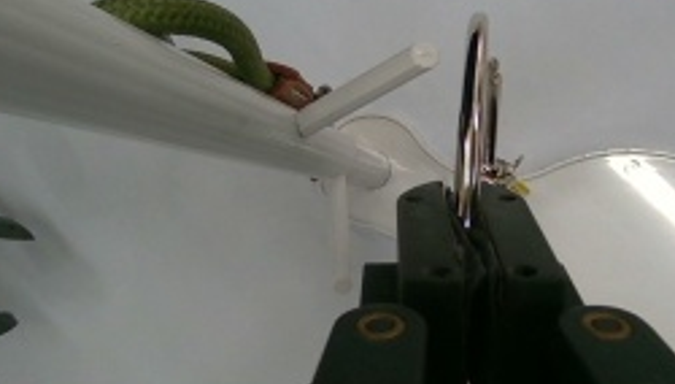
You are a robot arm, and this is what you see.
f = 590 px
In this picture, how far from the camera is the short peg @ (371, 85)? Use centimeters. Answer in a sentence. Seen from the camera, the short peg @ (371, 85) lies at a depth of 15.0 centimeters.
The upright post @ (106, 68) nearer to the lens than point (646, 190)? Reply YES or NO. YES
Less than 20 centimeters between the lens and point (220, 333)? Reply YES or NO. NO
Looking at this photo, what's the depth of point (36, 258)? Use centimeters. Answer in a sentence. From where the picture was taken, point (36, 258) is about 36.8 centimeters away.
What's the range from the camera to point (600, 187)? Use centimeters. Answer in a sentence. Along the camera's viewing axis, point (600, 187) is 26.9 centimeters out.
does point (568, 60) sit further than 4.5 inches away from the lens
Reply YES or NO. YES
